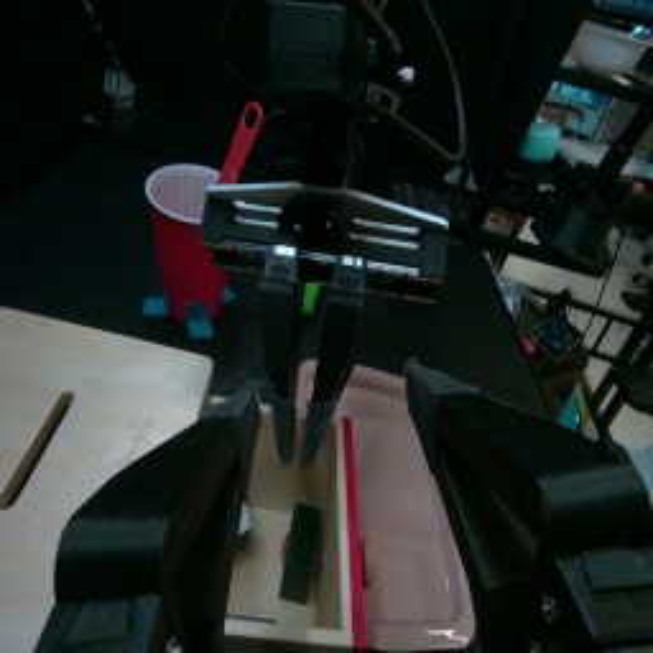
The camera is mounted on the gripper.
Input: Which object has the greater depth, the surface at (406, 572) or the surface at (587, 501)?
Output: the surface at (406, 572)
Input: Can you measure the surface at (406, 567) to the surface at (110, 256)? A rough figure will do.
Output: around 16 in
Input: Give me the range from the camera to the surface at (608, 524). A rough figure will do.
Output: around 3 in
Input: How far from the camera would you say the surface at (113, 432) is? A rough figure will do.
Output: around 8 in
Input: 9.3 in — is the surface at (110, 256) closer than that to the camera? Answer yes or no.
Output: no
